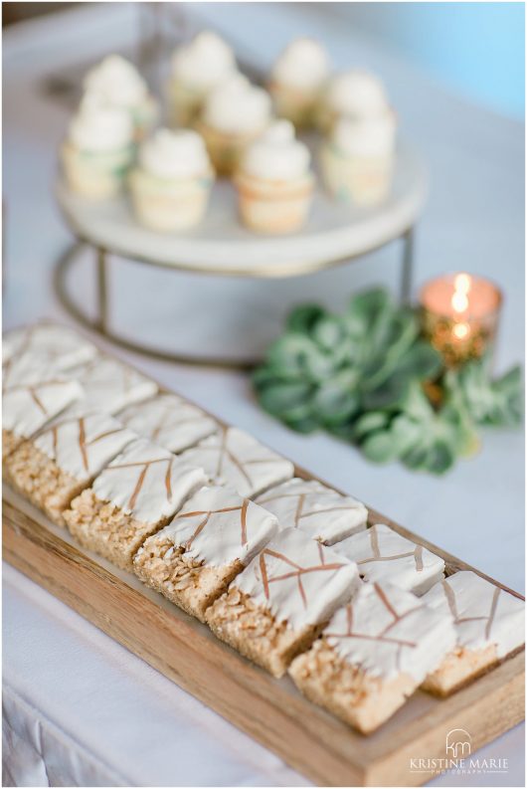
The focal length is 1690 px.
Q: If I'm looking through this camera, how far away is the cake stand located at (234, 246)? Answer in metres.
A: 1.120
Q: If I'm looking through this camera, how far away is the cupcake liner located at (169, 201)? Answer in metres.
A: 1.111
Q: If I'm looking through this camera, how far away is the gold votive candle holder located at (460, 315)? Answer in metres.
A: 1.109
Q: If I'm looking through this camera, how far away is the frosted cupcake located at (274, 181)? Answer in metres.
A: 1.111
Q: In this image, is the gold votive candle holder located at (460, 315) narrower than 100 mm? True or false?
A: True.
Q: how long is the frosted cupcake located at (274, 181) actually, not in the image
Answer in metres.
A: 0.075
